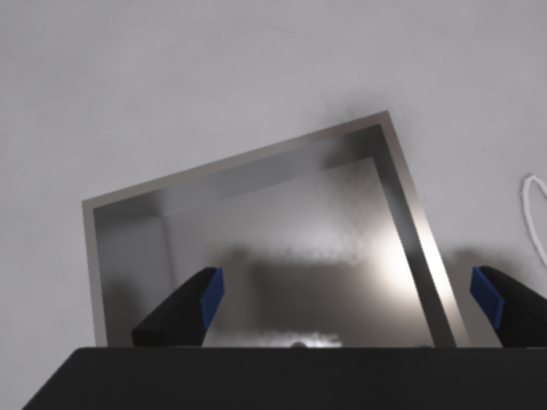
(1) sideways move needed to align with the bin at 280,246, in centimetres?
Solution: 3.3 cm left, roughly.
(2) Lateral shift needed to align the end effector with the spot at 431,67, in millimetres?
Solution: Just about 54 mm right.
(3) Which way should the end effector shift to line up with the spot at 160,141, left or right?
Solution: Left!
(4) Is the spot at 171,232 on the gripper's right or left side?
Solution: For the spot at 171,232, it's left.
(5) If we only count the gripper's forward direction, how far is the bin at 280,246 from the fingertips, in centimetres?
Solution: Close to 3.3 cm.
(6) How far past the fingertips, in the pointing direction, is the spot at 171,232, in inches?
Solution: Close to 1.6 in.
